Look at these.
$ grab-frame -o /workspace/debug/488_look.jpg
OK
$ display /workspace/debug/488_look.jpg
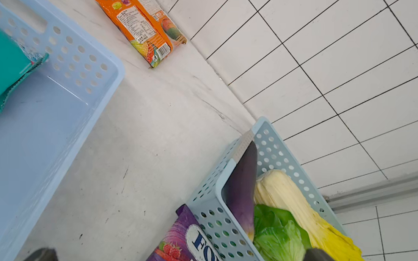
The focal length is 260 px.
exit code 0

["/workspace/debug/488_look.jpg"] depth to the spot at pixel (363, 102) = 0.542 m
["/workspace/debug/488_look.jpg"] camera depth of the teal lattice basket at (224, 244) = 0.342 m
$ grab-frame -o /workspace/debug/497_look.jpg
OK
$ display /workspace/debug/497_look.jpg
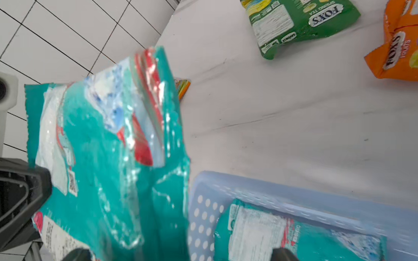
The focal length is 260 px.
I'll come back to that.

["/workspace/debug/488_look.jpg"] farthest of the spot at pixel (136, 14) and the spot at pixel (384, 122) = the spot at pixel (384, 122)
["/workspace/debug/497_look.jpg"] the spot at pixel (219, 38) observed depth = 0.520 m
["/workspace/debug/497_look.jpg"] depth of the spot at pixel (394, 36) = 0.304 m
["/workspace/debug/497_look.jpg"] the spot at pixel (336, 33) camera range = 0.374 m
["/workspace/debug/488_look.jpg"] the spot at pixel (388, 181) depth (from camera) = 0.608 m
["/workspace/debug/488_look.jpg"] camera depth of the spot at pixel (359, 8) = 0.460 m
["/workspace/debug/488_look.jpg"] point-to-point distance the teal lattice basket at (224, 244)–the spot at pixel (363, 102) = 0.396 m
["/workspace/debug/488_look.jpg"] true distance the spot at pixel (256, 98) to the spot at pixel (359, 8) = 0.250 m
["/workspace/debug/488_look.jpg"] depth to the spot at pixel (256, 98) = 0.620 m
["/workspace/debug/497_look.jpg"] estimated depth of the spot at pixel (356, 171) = 0.294 m
